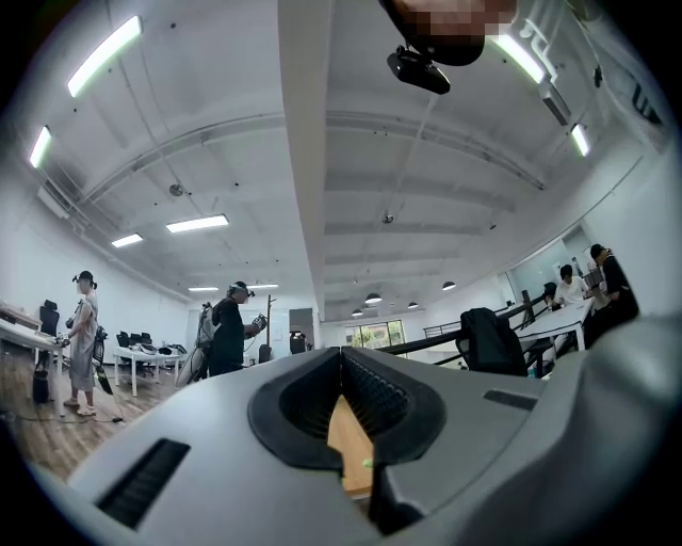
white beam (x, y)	305,159
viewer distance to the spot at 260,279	5.94 meters
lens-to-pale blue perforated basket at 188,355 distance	not visible
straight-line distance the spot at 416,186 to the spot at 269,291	5.83 meters
